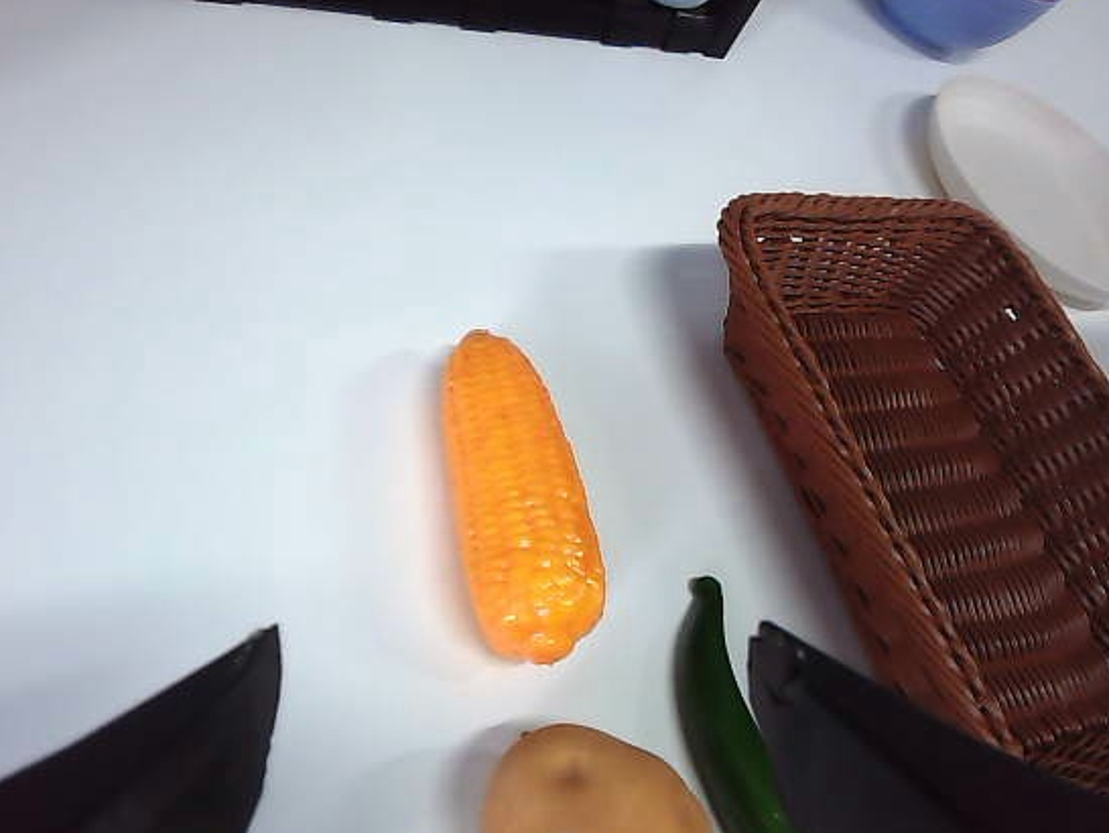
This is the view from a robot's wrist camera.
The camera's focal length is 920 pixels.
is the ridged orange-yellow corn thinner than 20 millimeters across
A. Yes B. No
B.
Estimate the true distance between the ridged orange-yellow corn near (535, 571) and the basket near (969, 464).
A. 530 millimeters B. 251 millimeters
B.
